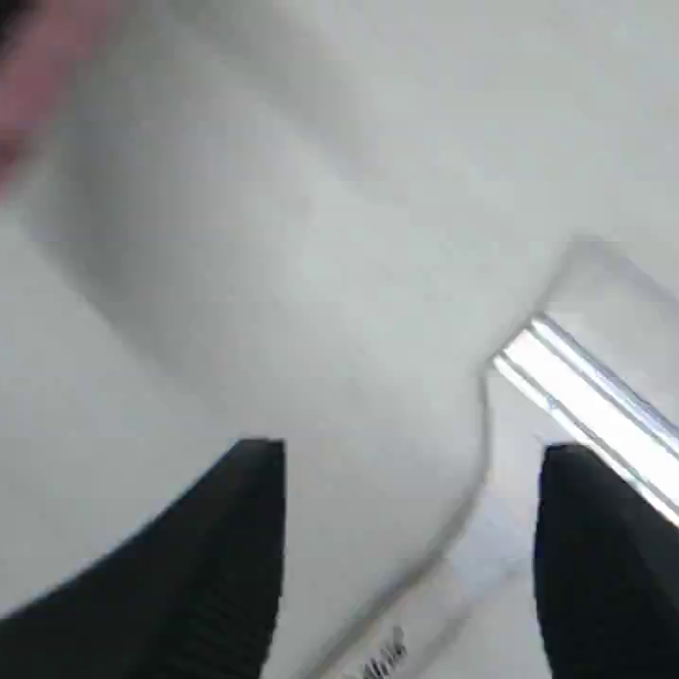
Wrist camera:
In which lateral direction, left or right, does the paintbrush at [611, 415] sit relative to the gripper?
[A] left [B] right
[B] right
From the fingertips, how far forward (along the gripper axis) is the paintbrush at [611, 415]?
[A] 0.265 m [B] 0.181 m
[B] 0.181 m
